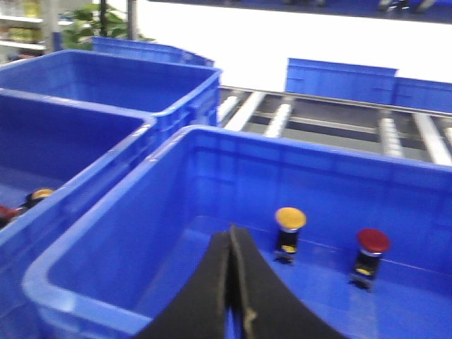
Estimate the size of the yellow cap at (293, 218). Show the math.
True size ≈ 3.9 cm
Edges: (276, 218), (306, 218)
Size in the image = 306 - 276 = 30 px
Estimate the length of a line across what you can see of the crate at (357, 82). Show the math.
True size ≈ 41.3 cm
Edges: (286, 74), (393, 86)
Size in the image = √((393 - 286)² + (86 - 74)²) = 108 px
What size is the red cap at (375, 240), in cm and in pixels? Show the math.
True size ≈ 3.7 cm
Edges: (358, 240), (389, 240)
Size in the image = 389 - 358 = 31 px
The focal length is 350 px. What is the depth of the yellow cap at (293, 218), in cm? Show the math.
Depth = focal length · true size / size in the image = 350 · 3.9 / 30 = 45.5 cm
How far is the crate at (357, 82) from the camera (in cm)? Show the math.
Depth = focal length · true size / size in the image = 350 · 41.3 / 108 = 133.8 cm
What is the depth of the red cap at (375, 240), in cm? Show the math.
Depth = focal length · true size / size in the image = 350 · 3.7 / 31 = 41.8 cm
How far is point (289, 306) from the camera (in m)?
0.071
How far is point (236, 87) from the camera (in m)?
1.175
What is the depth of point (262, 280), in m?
0.082
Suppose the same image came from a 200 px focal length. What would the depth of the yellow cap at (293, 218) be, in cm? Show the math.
Depth = focal length · true size / size in the image = 200 · 3.9 / 30 = 26.0 cm
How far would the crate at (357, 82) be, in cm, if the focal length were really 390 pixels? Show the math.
Depth = focal length · true size / size in the image = 390 · 41.3 / 108 = 149.1 cm
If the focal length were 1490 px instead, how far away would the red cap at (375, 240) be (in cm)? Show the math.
Depth = focal length · true size / size in the image = 1490 · 3.7 / 31 = 177.8 cm
